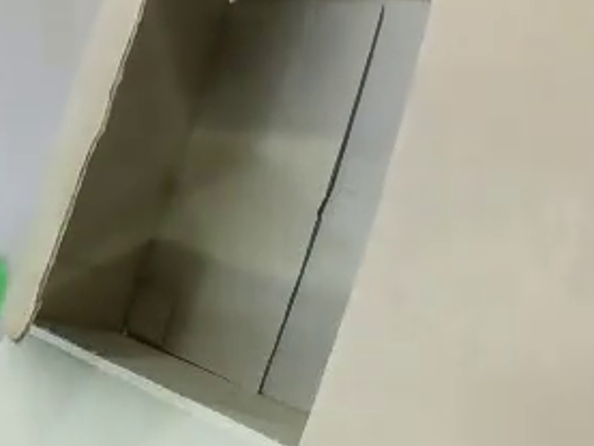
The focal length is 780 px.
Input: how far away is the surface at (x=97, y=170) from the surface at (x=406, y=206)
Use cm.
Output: Best guess: 24.7 centimeters.
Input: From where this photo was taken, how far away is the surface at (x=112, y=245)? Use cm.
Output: Close to 47.6 centimeters.
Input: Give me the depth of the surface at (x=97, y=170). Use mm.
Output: 453 millimeters or so.
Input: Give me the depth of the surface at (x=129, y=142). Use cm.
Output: Around 46.8 centimeters.
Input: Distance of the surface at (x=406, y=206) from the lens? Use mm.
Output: That's 263 millimeters.
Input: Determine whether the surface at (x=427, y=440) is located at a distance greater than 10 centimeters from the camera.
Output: Yep.
